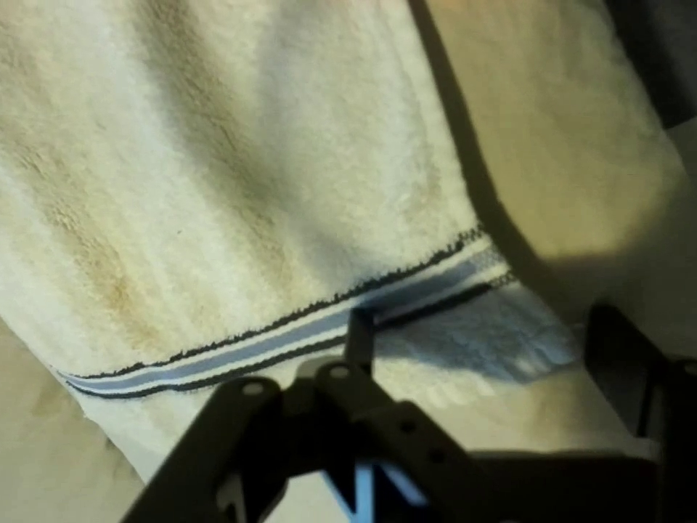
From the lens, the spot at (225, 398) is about 11.0 centimetres away.
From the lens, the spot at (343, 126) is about 14.5 centimetres away.
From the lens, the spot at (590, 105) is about 13.8 centimetres away.
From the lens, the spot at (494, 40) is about 13.2 centimetres away.
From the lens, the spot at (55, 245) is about 22.2 centimetres away.
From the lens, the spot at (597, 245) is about 14.4 centimetres away.
